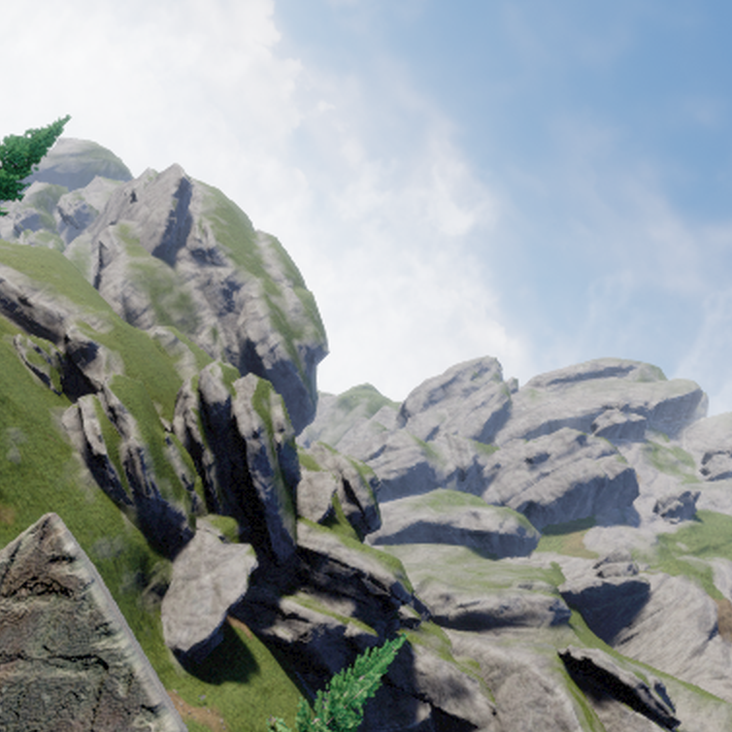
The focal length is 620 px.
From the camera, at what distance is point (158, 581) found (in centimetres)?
4943

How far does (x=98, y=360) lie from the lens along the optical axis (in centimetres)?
5691

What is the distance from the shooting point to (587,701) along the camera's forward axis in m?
63.1

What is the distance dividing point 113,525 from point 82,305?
84.8 feet

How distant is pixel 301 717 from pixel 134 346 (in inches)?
1497

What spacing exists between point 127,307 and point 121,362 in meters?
17.9

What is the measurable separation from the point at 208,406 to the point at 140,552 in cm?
1417

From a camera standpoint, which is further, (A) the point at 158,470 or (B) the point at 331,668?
(B) the point at 331,668

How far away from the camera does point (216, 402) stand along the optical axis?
5651 centimetres

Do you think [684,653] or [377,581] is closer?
[377,581]

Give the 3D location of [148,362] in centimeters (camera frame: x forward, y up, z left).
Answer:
(6201, 44, 2279)

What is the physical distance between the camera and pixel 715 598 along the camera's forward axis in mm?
88281

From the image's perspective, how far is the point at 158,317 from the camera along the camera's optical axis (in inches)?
2991

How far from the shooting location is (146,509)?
165ft

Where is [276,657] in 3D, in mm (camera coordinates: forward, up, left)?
(56680, -25394, 8364)

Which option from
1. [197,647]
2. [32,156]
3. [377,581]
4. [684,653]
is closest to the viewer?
[32,156]

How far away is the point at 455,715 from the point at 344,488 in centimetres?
2243

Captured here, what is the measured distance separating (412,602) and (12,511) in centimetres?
4377

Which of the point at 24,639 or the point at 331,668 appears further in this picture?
the point at 331,668

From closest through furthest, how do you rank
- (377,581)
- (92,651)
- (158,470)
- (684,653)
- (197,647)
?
(92,651) → (197,647) → (158,470) → (377,581) → (684,653)

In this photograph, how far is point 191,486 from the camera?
54.3 meters

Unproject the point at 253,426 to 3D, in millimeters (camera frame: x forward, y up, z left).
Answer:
(55759, -5294, 10497)

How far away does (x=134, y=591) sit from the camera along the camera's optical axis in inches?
1814
